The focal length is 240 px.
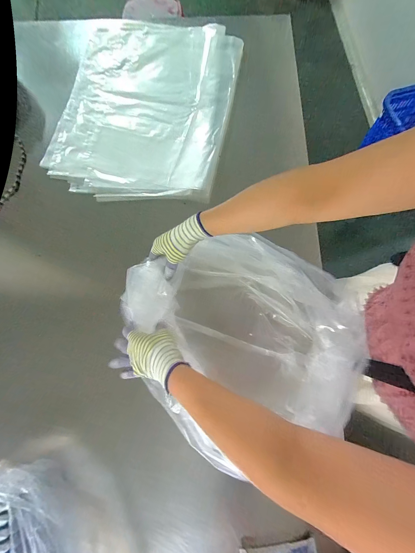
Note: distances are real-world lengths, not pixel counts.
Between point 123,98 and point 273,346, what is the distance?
2.576 ft

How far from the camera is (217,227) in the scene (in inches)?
16.07

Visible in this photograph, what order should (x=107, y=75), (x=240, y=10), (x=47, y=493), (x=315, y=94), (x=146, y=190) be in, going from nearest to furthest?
(x=47, y=493) < (x=146, y=190) < (x=107, y=75) < (x=315, y=94) < (x=240, y=10)

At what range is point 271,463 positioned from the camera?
0.23 m

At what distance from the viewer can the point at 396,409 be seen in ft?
1.33

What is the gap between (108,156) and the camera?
641 millimetres

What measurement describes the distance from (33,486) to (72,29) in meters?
1.15

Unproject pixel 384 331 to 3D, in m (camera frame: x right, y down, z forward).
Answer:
(0.302, 0.095, 0.409)

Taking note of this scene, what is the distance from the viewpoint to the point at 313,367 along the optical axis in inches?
17.15

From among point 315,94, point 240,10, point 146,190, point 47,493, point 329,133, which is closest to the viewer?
point 47,493

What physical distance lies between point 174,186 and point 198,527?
2.419 feet

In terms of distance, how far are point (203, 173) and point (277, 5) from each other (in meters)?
1.92

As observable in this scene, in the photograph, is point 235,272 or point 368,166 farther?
point 235,272

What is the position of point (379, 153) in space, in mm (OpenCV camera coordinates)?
(183, -130, 255)

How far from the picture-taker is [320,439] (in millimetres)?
241

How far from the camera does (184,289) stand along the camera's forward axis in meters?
0.57

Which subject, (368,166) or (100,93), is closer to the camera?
(368,166)

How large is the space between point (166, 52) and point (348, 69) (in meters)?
1.04

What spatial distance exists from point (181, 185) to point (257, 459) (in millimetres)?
569

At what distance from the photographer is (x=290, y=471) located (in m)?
0.22

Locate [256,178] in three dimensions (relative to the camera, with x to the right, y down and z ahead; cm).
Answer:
(21.7, -43.3, 105.2)

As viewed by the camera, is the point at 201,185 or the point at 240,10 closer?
the point at 201,185

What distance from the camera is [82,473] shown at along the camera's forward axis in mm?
511
